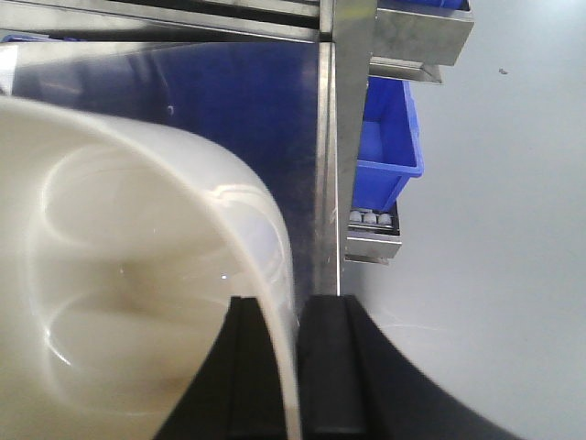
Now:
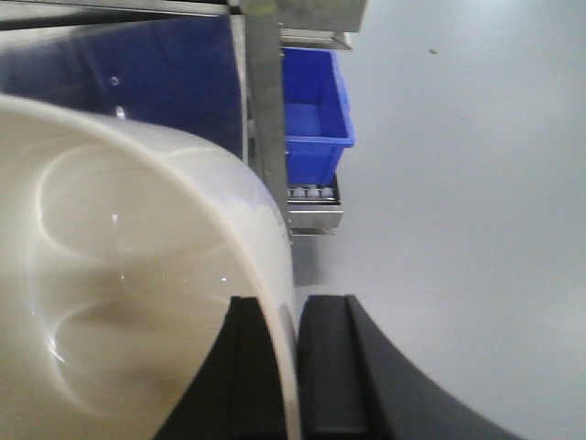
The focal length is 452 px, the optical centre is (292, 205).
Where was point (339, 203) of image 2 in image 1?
[397, 232]
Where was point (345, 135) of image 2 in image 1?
[413, 164]
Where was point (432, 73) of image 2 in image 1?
[505, 97]
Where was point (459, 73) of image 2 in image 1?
[535, 99]
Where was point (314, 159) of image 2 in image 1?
[377, 185]
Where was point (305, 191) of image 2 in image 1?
[361, 215]
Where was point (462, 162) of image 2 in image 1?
[533, 197]
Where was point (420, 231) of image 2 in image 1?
[481, 269]
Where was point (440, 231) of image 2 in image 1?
[503, 271]
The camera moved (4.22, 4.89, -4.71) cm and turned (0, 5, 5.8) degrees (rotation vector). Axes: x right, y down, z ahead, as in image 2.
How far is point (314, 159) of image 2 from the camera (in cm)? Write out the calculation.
Same point in image 1: (377, 185)
Lens distortion: small
With the camera's turn undone = (377, 185) rotated by (0, -5, -5.8) degrees = (334, 179)
Shift in x = 334 − 314 = 20 px
Pixels from centre = 334 − 292 = 42 px
Depth = (focal length × move right − pixels from centre × move ahead) ÷ shift = (452 × 4.22 − 42 × (-4.71)) ÷ 20 = (1907.44 − (-197.82)) ÷ 20 = 2105.26 ÷ 20 = 105.3 cm
